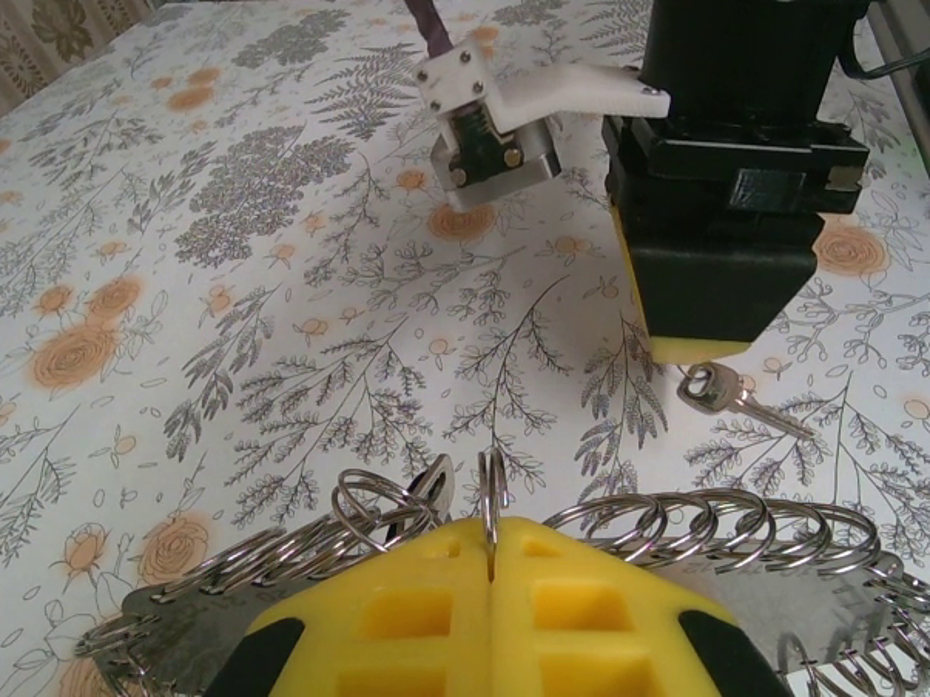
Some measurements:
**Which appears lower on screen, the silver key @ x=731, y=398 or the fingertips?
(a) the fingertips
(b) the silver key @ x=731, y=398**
(a)

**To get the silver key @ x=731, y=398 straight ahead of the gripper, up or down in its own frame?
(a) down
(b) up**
(a)

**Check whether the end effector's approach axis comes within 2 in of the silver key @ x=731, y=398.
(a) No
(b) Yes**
(a)

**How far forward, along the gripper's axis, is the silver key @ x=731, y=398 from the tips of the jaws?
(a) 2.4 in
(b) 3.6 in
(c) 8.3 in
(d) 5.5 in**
(d)

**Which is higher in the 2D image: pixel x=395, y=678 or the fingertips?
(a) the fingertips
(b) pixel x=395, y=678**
(a)

